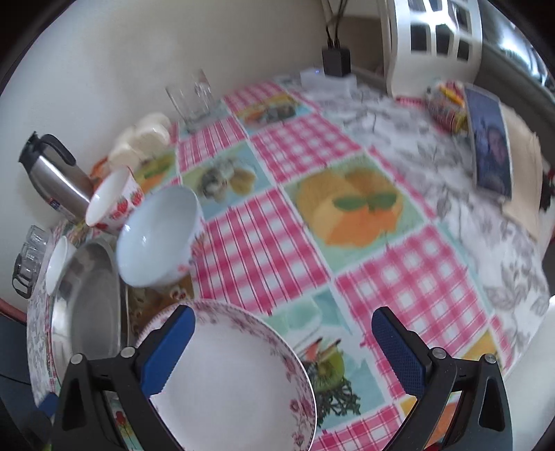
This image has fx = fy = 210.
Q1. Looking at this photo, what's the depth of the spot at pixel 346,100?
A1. about 31.1 centimeters

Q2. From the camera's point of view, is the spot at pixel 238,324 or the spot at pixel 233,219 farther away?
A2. the spot at pixel 233,219

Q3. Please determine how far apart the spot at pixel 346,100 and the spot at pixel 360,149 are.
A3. about 15.5 centimeters

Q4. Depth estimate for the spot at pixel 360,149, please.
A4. about 24.4 centimeters

